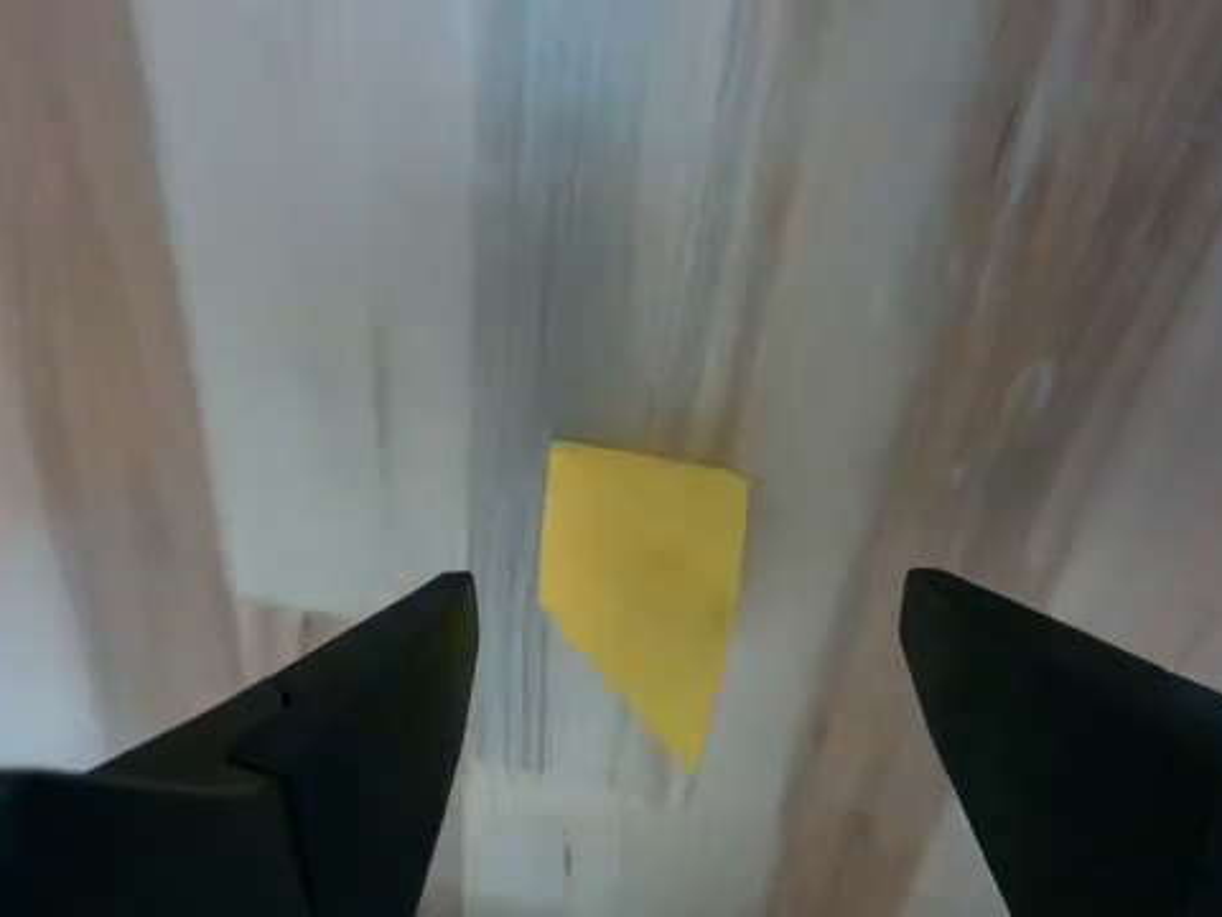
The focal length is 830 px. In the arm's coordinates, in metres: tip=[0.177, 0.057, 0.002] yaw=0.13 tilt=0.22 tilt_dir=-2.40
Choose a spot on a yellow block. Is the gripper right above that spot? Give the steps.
Yellow block: at (650, 592)
Going straight down, the gripper lands at: (694, 570)
Offset right in the picture ~ -0.006 m
Offset up in the picture ~ -0.004 m
Picture right, in the arm's axes = (cos(yaw), sin(yaw)) = (cos(0.13), sin(0.13)) = (0.992, 0.130)
Picture up, in the arm's axes = (-sin(yaw), cos(yaw)) = (-0.130, 0.992)
Move = offset right * picture right + offset up * picture up = -0.006 * (0.992, 0.130) + (-0.004) * (-0.130, 0.992) = (-0.005, -0.005) m
New position = tip + move = (0.177, 0.057) + (-0.005, -0.005) = (0.172, 0.052) m
Distance to move = sqrt((-0.005)**2 + (-0.005)**2) = 0.007 m
Lined up (within 0.02 m)? 0.007 < 0.02, so yes
